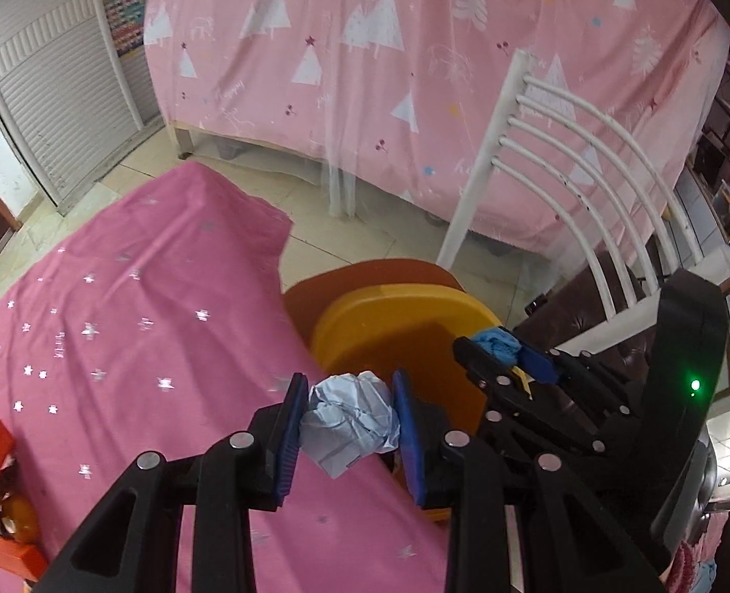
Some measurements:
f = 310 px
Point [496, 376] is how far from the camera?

5.9 in

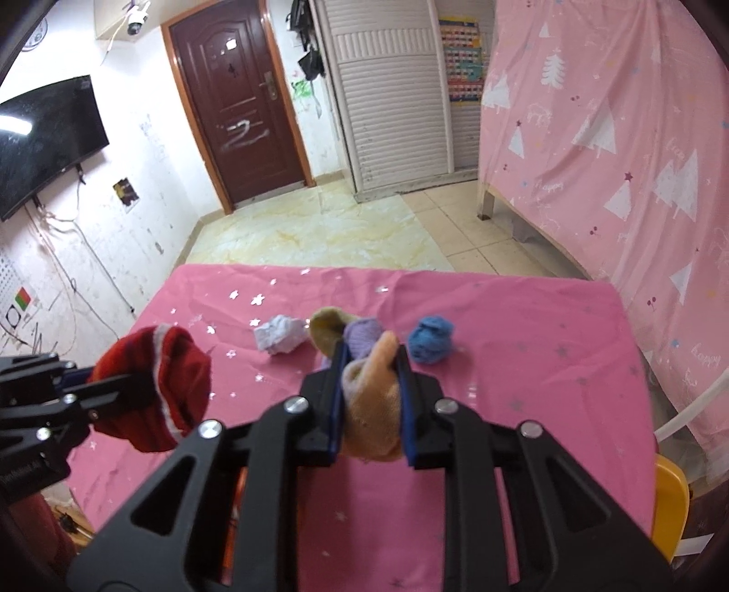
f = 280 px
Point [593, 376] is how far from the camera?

6.2 in

